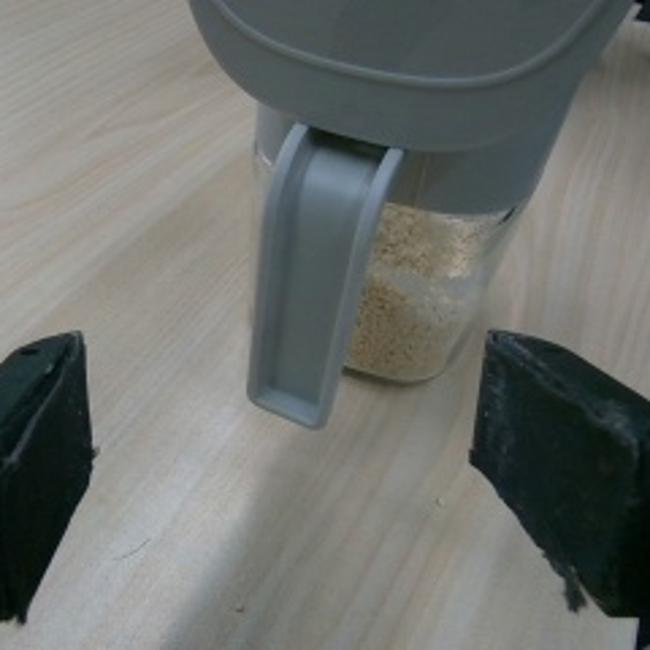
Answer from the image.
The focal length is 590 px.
is the grey handle thinner than 0.3 inches across
A: Yes
B: No
B

Find the distance between the grey handle and the camera.
A: 8.9 inches
B: 2.3 inches
C: 4.5 inches
C

How far does the camera sit from the grey lid at (423, 74)?
A: 2.4 inches
B: 3.9 inches
B

